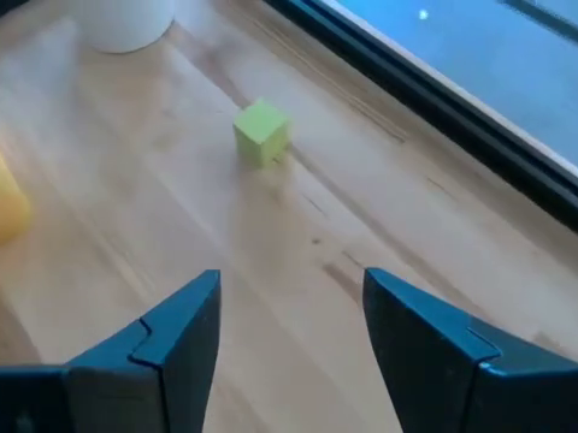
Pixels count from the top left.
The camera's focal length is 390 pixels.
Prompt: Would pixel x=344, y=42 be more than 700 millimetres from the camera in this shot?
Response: nope

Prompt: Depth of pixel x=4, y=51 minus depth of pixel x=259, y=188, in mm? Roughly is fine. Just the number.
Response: 63

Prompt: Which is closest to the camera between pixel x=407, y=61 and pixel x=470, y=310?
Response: pixel x=470, y=310

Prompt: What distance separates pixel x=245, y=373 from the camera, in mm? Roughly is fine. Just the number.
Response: 239

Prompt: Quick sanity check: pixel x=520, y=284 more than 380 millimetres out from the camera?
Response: nope

